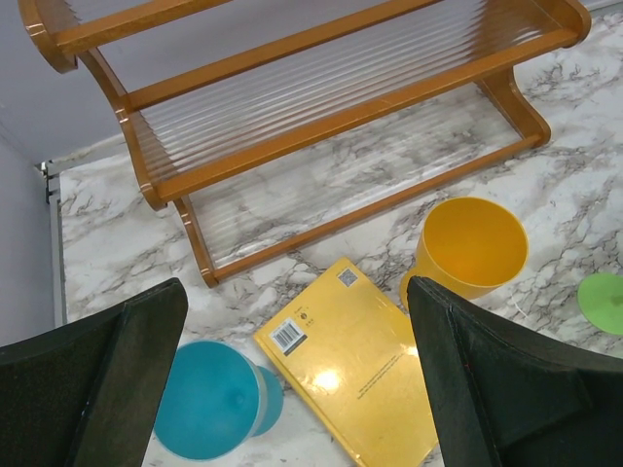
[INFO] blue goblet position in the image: (209, 399)
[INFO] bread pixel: no bread visible
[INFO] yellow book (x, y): (354, 365)
